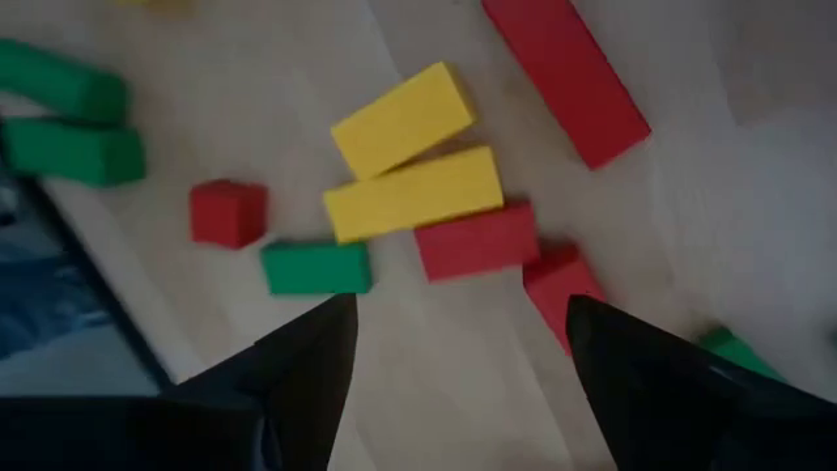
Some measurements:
How far to the left or right of where the gripper is pointing is the toy blocks? Tell me briefly.
0.015 meters left, approximately.
What forward advance puts the fingertips level with the toy blocks? Tell me briefly.
0.110 meters forward.
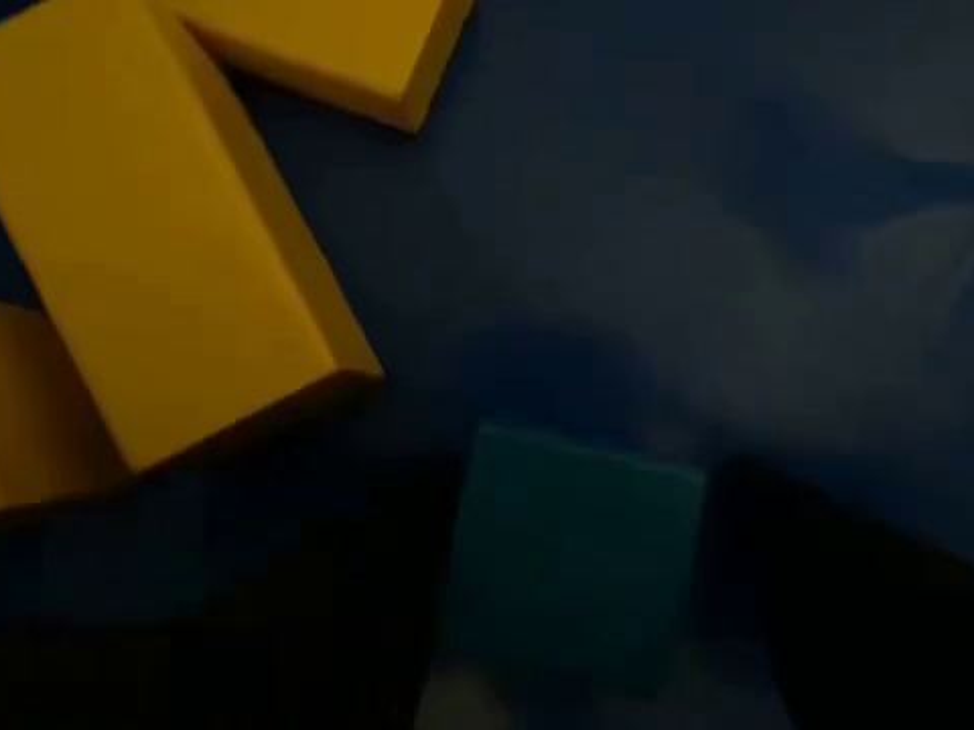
How far to the left or right of where the gripper is pointing is the teal-green block near column 577, row 538? Tell me briefly.
0.004 meters left, approximately.
